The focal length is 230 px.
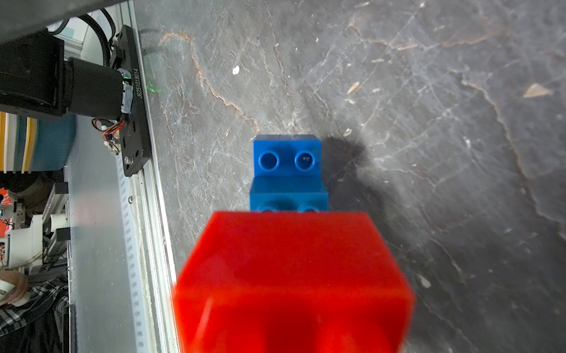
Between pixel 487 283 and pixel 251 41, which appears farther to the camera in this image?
pixel 251 41

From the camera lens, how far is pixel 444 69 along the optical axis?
0.093 metres

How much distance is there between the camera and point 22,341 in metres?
0.674

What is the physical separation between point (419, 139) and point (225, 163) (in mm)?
137

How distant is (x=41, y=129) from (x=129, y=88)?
0.422m

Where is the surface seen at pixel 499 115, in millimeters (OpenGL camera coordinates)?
(79, 21, -83)

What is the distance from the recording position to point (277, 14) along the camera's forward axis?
0.153 meters

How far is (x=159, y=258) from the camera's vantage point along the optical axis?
0.865ft

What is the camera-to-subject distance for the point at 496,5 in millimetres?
83

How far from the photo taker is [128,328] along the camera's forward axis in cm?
31.8

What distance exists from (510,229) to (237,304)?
0.096 meters

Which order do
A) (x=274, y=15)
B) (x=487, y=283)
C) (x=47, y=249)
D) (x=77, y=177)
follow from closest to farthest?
(x=487, y=283) → (x=274, y=15) → (x=77, y=177) → (x=47, y=249)

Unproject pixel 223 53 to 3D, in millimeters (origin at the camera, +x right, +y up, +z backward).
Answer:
(-49, 95, -190)

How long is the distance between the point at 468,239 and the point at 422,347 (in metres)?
0.047

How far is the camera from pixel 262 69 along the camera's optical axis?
0.529 ft

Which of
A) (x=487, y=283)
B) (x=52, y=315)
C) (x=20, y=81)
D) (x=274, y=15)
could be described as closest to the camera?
(x=487, y=283)

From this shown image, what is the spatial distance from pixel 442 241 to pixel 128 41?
1.346 feet

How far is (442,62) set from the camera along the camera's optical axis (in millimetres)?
94

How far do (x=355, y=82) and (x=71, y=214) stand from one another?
0.775 meters

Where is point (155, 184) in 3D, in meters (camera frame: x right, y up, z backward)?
(-0.149, -0.009, -0.272)

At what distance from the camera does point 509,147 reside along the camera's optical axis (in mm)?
81

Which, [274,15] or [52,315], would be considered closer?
[274,15]

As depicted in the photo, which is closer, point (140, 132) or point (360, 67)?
point (360, 67)
